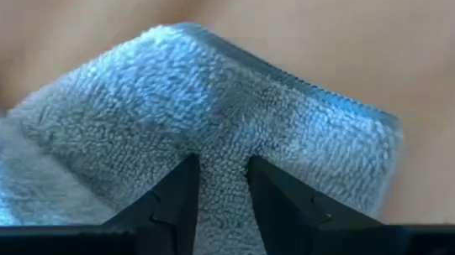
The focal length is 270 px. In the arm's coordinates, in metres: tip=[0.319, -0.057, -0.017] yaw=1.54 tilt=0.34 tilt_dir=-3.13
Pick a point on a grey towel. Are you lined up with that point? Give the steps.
Grey towel: pixel (209, 107)
Going straight down, the gripper lands at: (228, 170)
Error right in the image: about -0.008 m
Error up in the image: about 0.025 m
Image right, in the arm's axes = (cos(yaw), sin(yaw)) = (cos(1.54), sin(1.54)) = (0.031, 1.000)
Image up, in the arm's axes = (-sin(yaw), cos(yaw)) = (-1.000, 0.031)
Move = error right * image right + error up * image up = -0.008 * (0.031, 1.000) + 0.025 * (-1.000, 0.031) = (-0.025, -0.007) m
Target = tip + move = (0.319, -0.057) + (-0.025, -0.007) = (0.294, -0.064) m
Length of the move = sqrt((-0.025)^2 + (-0.007)^2) = 0.026 m
Lined up (within 0.02 m)? 0.026 >= 0.02, so no
